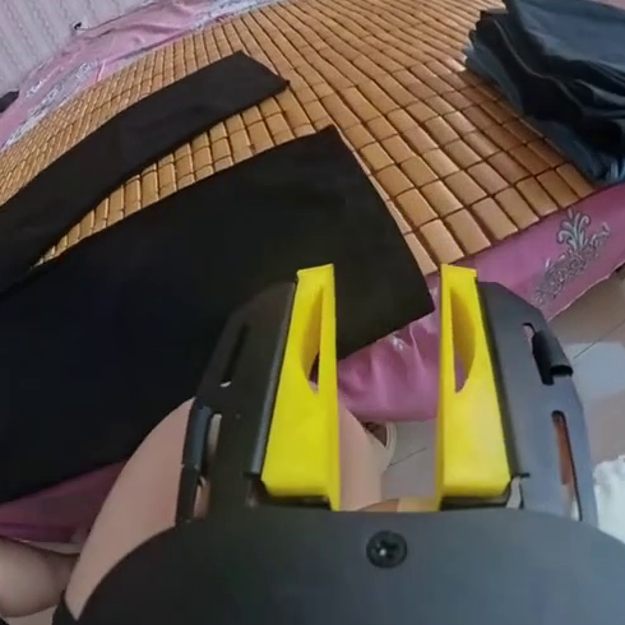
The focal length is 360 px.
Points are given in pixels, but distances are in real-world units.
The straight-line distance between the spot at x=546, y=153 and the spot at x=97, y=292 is 47.3 centimeters.
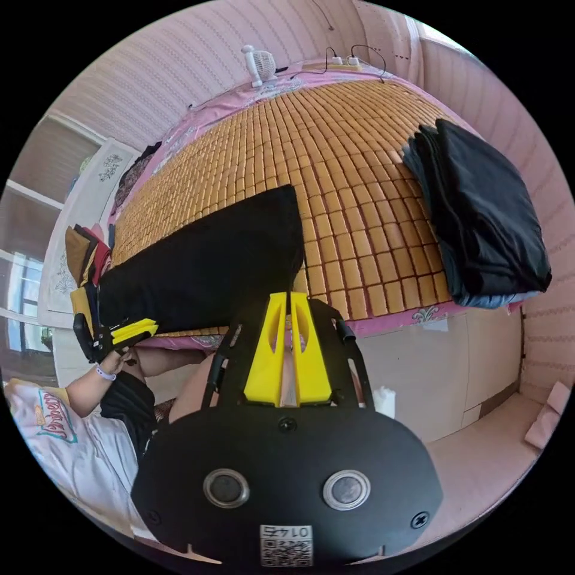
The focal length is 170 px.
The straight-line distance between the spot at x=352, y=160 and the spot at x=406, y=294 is 25.7 centimeters.
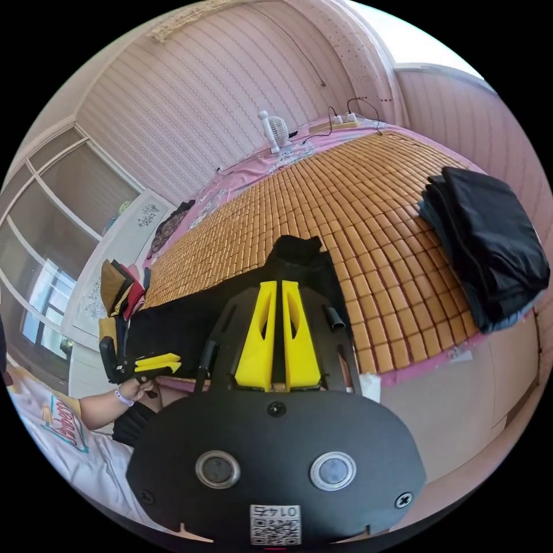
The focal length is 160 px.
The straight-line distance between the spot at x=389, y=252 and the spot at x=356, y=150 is 56.3 centimeters.
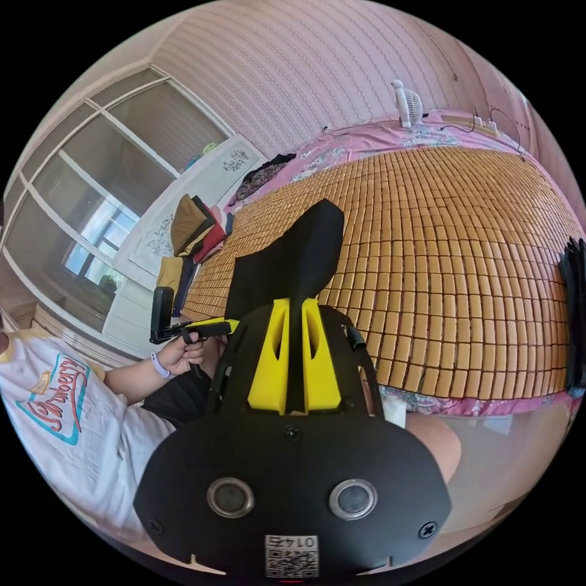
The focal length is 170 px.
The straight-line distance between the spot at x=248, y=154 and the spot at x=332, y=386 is 224.2 centimeters.
